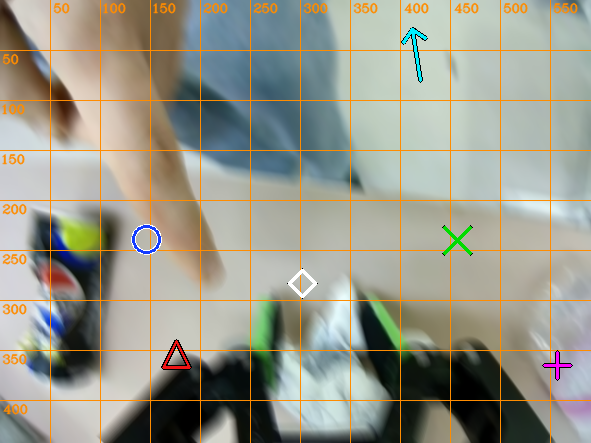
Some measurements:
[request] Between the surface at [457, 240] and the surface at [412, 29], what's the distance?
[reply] 1220 mm
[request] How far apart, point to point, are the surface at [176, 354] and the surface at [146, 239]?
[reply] 71 mm
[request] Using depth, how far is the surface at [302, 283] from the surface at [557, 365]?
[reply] 141 mm
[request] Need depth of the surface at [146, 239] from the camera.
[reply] 193 mm
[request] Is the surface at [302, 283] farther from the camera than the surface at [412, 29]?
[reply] No
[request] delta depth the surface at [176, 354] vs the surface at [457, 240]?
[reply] 34 mm
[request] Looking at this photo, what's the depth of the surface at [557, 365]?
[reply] 123 mm
